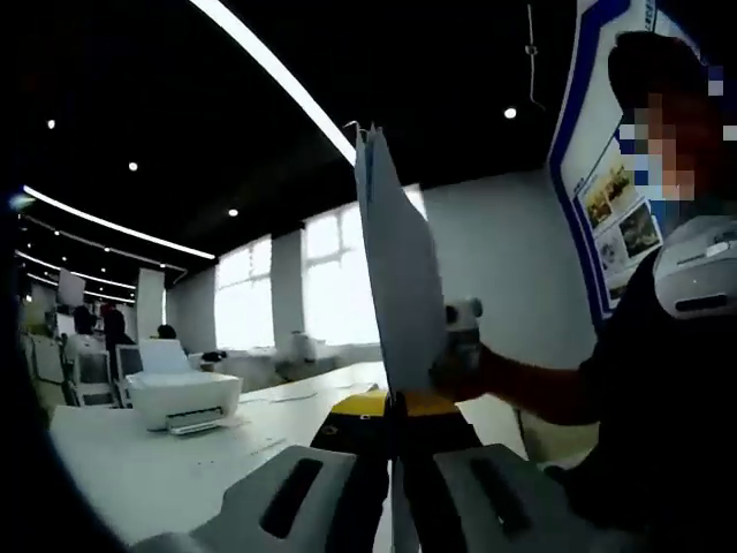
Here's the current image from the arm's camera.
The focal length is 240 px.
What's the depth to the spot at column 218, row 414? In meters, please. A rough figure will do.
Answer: Approximately 0.6 m.
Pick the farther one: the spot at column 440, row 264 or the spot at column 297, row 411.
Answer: The spot at column 440, row 264 is further.
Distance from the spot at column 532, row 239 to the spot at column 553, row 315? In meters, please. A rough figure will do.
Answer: About 0.9 m, straight-line.
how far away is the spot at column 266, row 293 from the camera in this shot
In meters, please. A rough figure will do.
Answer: It's 3.4 m away.
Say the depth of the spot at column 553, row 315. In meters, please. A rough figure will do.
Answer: The spot at column 553, row 315 sits about 2.1 m away.
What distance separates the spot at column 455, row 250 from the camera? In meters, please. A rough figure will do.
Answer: It's 2.6 m away.
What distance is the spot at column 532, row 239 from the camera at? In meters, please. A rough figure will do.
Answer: Somewhere near 2.3 m.
